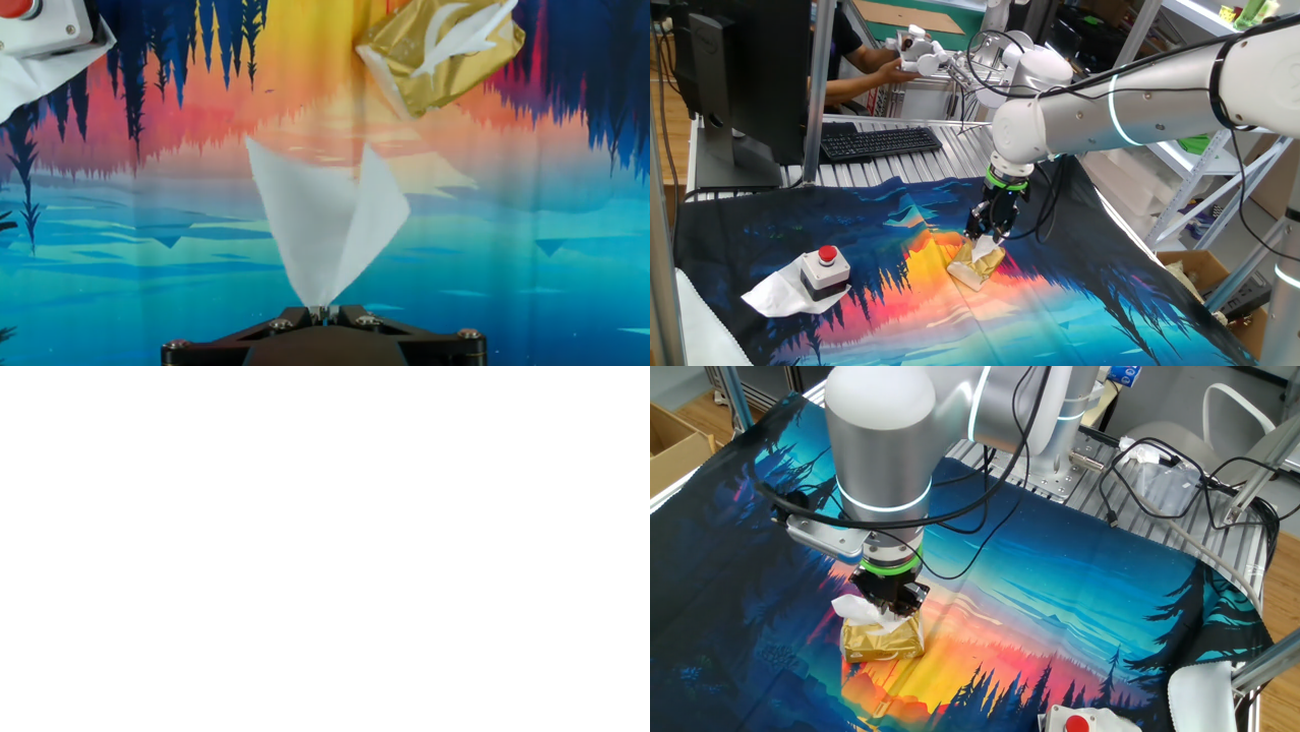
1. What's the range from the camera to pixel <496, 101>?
~51.2 centimetres
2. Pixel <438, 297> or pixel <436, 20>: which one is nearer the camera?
pixel <436, 20>
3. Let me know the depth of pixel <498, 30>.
~44.2 centimetres
